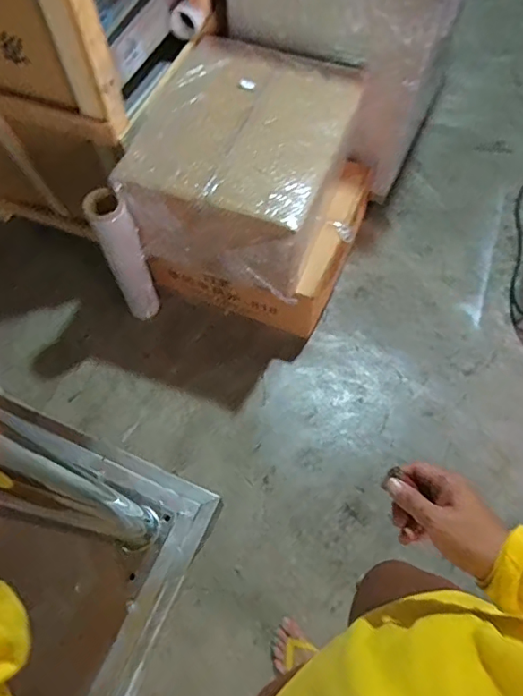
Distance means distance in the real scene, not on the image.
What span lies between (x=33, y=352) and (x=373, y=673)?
157.3 centimetres

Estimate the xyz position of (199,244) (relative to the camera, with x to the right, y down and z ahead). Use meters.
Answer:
(-0.162, -0.269, 1.307)

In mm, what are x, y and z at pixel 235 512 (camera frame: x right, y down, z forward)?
(-72, 446, 1362)

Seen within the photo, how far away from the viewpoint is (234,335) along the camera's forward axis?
1518 millimetres

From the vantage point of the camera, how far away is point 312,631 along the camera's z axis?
122.9 cm

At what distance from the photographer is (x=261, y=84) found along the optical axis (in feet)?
4.343

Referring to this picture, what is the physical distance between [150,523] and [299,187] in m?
0.858

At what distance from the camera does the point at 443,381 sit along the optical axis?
5.007 feet

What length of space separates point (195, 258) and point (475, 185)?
45.39 inches

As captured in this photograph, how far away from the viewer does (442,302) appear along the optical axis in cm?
165.4

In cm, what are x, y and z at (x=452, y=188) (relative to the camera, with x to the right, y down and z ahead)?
(70.7, -59.1, 185.7)

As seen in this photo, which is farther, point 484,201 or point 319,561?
point 484,201

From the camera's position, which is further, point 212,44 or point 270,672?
point 212,44

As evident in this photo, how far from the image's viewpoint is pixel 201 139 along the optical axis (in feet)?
4.224

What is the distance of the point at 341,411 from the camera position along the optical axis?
1.499m

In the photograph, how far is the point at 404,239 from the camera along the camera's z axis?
174.6 centimetres

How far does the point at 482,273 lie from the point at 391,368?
1.580ft

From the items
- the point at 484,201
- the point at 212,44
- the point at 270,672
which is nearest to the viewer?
the point at 270,672

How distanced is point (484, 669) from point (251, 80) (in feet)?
4.483

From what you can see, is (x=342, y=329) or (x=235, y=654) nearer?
(x=235, y=654)

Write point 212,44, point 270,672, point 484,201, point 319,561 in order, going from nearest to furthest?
point 270,672
point 319,561
point 212,44
point 484,201

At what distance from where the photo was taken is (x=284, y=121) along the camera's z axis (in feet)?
4.092

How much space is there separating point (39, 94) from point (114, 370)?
2.480 feet
